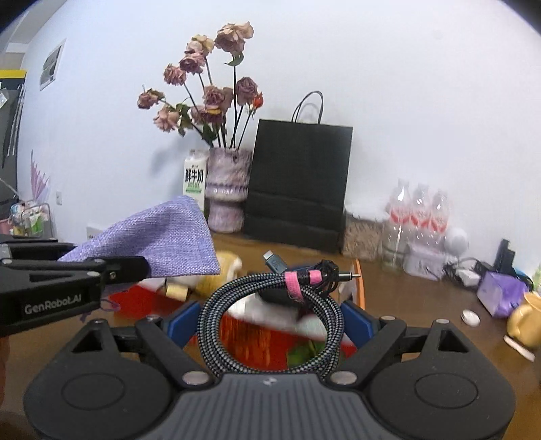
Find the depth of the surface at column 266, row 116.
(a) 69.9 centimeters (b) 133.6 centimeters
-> a
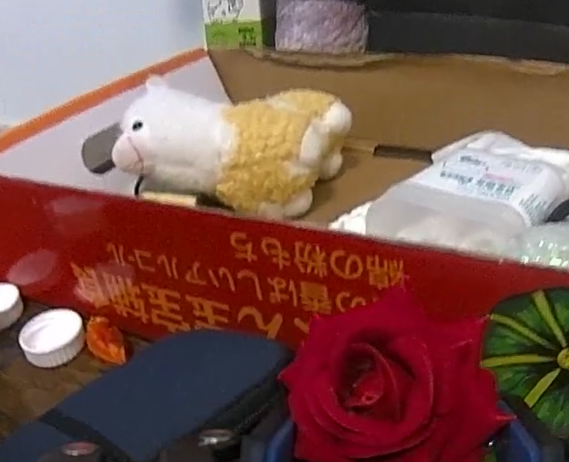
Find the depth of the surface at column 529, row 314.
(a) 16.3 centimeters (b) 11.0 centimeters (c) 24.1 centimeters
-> a
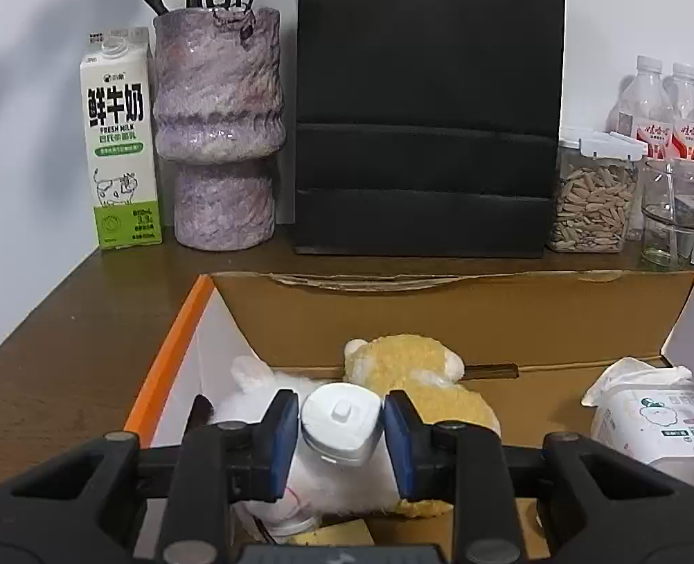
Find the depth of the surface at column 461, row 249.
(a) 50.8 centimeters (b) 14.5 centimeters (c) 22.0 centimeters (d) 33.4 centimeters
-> a
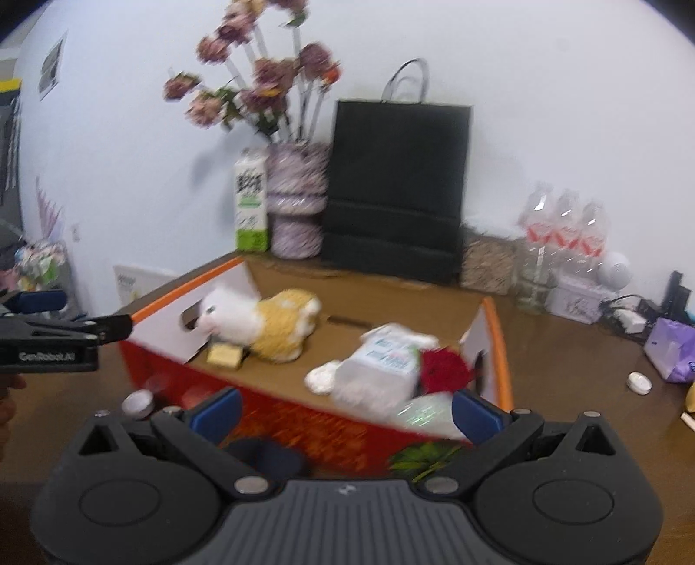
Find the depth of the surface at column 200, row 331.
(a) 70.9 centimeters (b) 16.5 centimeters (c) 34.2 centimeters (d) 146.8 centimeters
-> c
